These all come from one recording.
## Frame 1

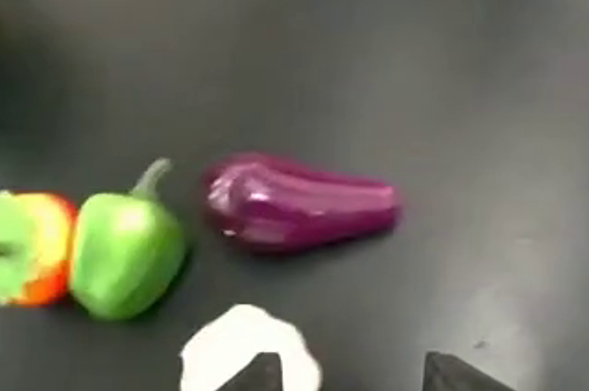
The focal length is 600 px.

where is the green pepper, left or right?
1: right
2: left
2

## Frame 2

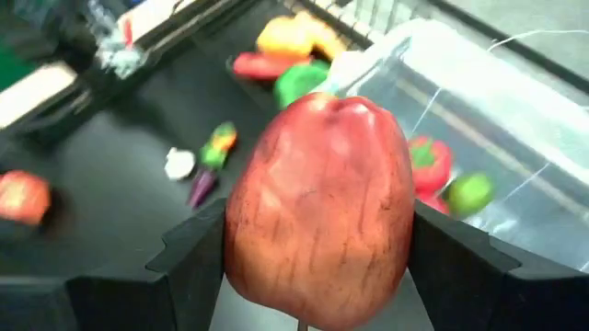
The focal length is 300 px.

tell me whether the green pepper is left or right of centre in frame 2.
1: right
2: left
1

